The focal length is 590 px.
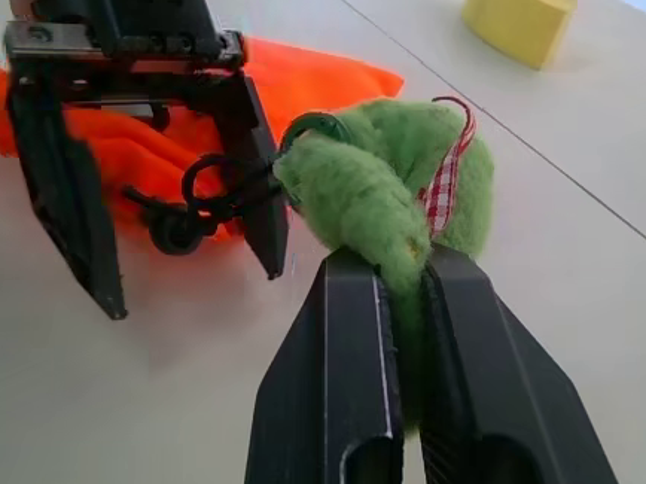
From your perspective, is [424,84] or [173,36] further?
[424,84]

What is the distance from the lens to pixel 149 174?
0.197 metres

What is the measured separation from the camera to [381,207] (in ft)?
0.281

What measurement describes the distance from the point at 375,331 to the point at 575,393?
23 mm

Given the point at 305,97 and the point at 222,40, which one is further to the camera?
the point at 305,97

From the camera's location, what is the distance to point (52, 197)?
16.3 centimetres

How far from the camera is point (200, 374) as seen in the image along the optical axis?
0.594 feet

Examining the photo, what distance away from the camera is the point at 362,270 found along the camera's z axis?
7.7 centimetres

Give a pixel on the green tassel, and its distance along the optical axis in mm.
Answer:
(387, 188), 89 mm

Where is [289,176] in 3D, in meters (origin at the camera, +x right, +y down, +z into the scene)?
(-0.006, -0.012, 0.107)

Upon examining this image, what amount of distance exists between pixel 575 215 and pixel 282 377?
0.878 ft

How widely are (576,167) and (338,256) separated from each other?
0.294 m

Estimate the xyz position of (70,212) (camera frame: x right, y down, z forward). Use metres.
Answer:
(-0.069, -0.008, 0.161)

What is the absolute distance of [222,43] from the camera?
0.198m

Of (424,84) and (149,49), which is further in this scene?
(424,84)

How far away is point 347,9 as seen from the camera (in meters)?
0.463

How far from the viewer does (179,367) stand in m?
0.181

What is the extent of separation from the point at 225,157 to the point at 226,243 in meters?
0.034
